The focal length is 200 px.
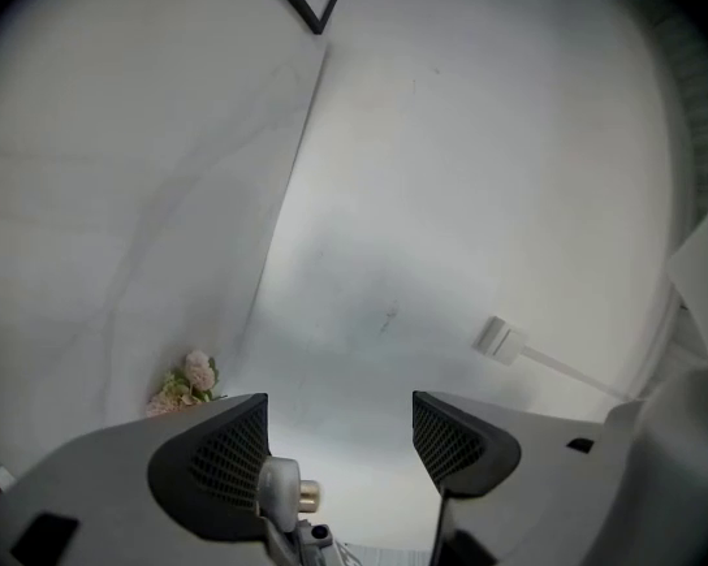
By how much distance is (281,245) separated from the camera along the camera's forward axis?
0.376 meters

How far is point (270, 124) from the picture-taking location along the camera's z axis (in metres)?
0.255

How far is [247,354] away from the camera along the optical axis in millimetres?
450

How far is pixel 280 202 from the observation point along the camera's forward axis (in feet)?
1.123

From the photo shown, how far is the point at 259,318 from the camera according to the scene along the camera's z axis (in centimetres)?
42.8

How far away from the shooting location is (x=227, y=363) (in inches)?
16.81

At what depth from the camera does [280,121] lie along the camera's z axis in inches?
10.20

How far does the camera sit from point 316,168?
1.092 feet
